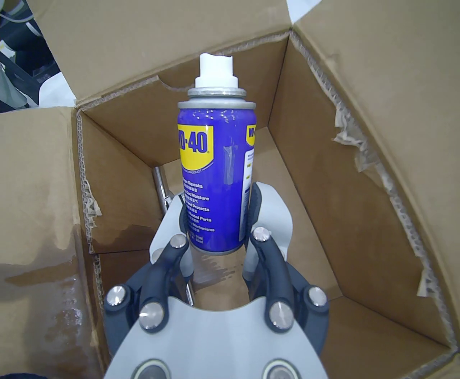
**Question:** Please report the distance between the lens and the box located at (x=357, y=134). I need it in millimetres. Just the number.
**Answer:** 128

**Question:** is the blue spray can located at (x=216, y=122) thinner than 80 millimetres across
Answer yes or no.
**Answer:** yes

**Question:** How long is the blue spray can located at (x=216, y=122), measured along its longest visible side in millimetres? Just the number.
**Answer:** 111

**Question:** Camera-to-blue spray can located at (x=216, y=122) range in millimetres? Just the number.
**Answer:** 79

